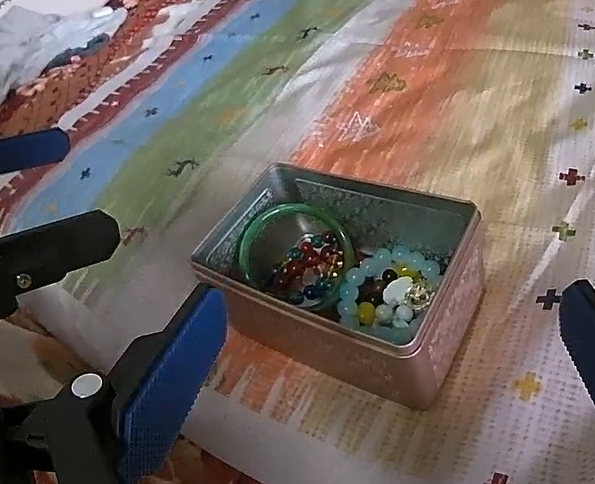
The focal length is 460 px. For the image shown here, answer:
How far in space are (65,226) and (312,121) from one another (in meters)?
0.308

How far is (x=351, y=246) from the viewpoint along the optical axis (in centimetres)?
29.2

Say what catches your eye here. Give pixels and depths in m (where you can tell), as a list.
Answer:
- open pink metal tin [283, 324]: 0.226 m
- green bangle [253, 231]
- pale blue bead bracelet [361, 279]

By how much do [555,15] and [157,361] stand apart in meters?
0.526

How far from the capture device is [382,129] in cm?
38.0

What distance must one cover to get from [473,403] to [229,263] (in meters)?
0.157

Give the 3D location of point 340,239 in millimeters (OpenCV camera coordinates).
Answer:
(27, -2, 293)

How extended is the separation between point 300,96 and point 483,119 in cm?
18.3

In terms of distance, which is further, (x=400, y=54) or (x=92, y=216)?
(x=400, y=54)

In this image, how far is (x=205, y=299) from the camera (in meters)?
0.111

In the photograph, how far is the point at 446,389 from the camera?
0.738 ft

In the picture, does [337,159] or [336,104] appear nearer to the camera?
[337,159]

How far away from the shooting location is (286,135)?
407 mm

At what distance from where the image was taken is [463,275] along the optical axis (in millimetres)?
209

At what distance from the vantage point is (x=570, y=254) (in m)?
0.246

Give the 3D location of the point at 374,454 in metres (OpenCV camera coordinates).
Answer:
(0.034, 0.110, 0.217)

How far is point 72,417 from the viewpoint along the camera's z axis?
0.241ft

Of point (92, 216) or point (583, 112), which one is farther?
point (583, 112)
